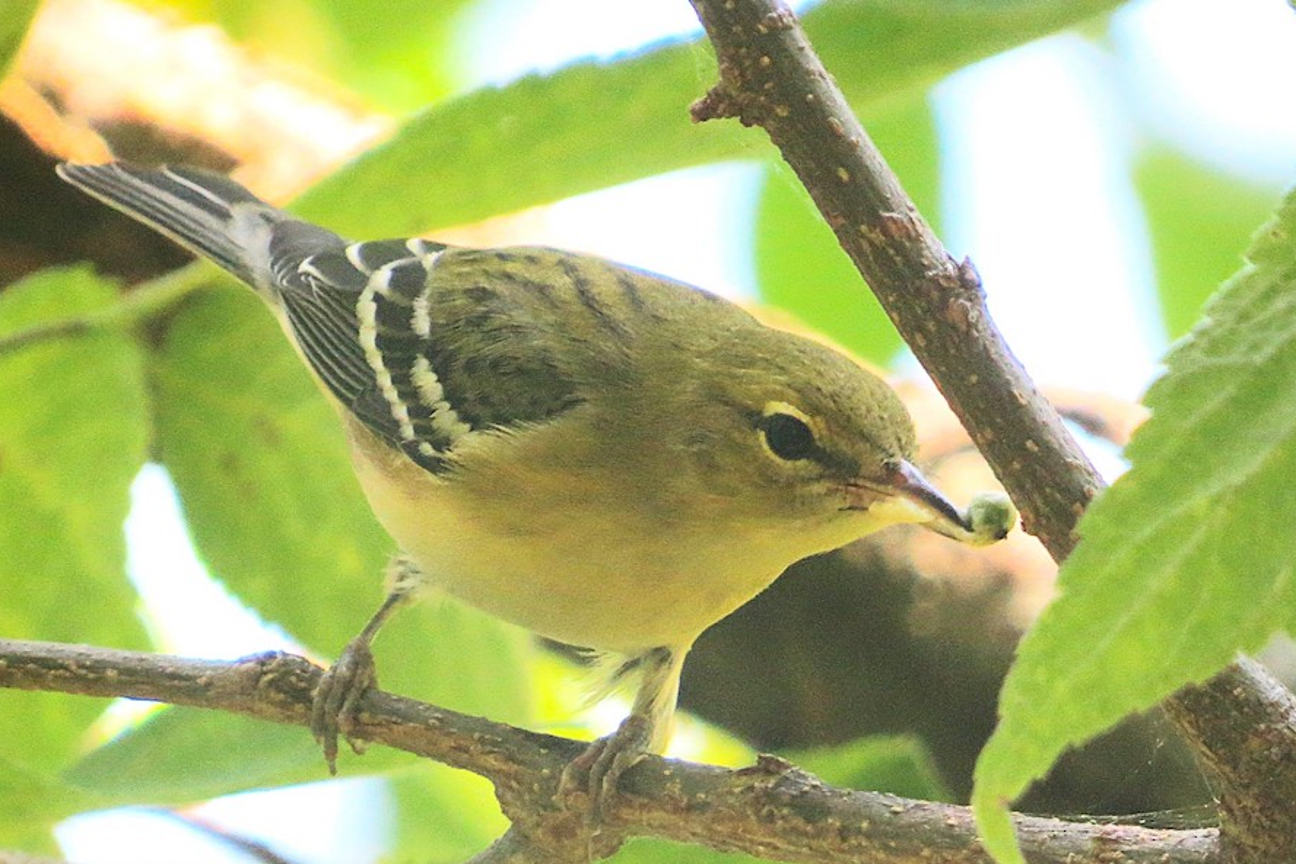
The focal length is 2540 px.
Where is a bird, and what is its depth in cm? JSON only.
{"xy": [561, 435], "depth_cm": 30.4}
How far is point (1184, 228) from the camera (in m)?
0.325
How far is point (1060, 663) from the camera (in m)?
0.162
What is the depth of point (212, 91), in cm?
34.2
